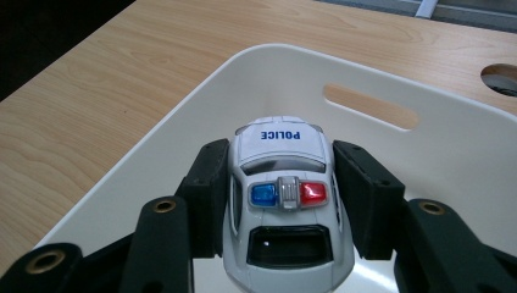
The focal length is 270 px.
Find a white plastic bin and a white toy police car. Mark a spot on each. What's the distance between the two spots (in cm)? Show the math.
White plastic bin: pixel (451, 156), depth ~ 18.1 cm
White toy police car: pixel (288, 244), depth ~ 7.5 cm
Offset in the image plane ~ 12.6 cm
Depth offset = 18.1 - 7.5 = 10.6 cm
Straight-line distance = sqrt(offset in the image plane**2 + depth offset**2) = sqrt(12.6**2 + 10.6**2) = 16.5 cm
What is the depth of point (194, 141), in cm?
20.0
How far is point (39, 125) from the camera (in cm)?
31.7
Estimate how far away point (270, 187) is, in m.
0.077
